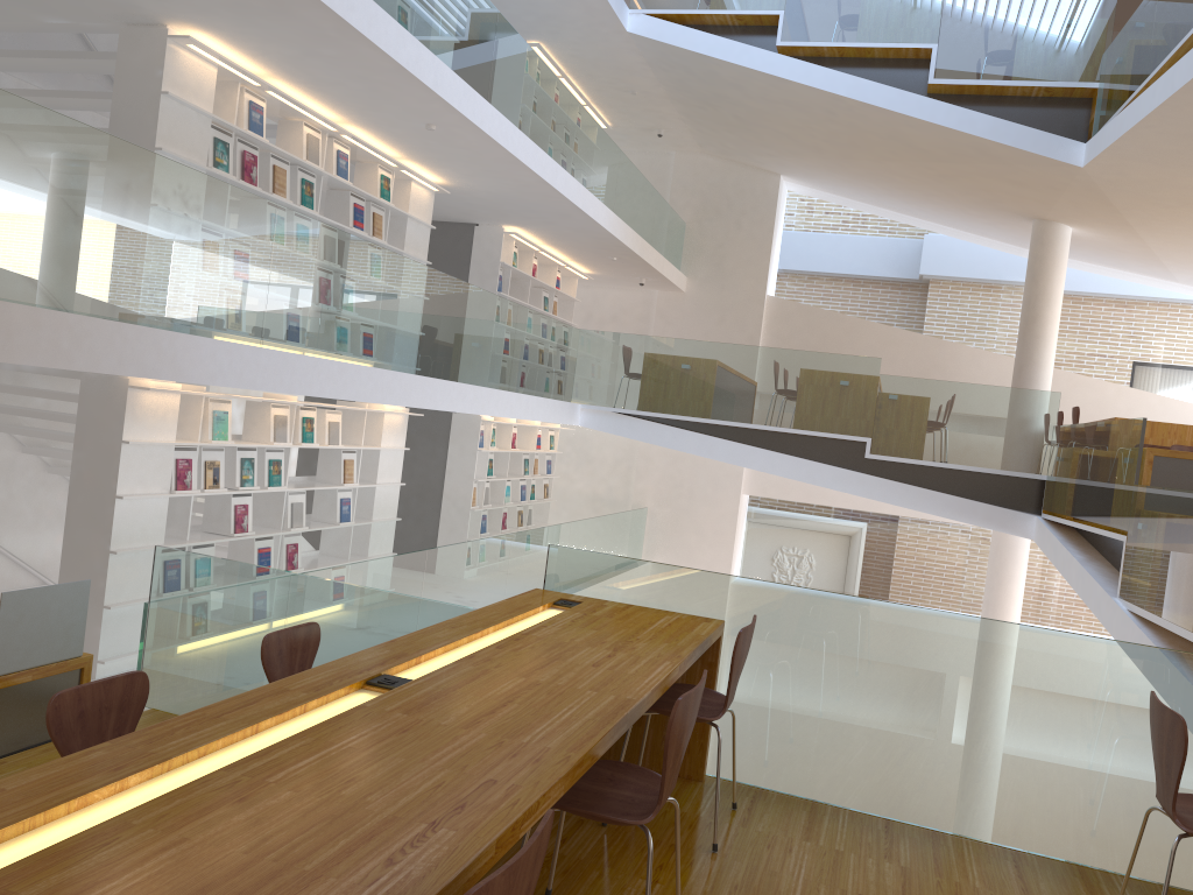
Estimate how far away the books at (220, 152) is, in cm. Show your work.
Opposite edges: (221, 138), (221, 171)
Actual size ≈ 20.6 cm
Size in pixels = 171 - 138 = 33 px
Focal length ≈ 1030 px
Distance from the camera = focal length · actual size / size in pixels = 1030 · 20.6 / 33 = 643.0 cm
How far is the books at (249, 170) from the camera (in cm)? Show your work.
Opposite edges: (249, 150), (248, 183)
Actual size ≈ 22.1 cm
Size in pixels = √((249 - 248)² + (183 - 150)²) = 33 px
Distance from the camera = focal length · actual size / size in pixels = 1030 · 22.1 / 33 = 689.8 cm
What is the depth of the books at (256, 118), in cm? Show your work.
Opposite edges: (256, 102), (256, 134)
Actual size ≈ 21.2 cm
Size in pixels = 134 - 102 = 32 px
Distance from the camera = focal length · actual size / size in pixels = 1030 · 21.2 / 32 = 682.4 cm
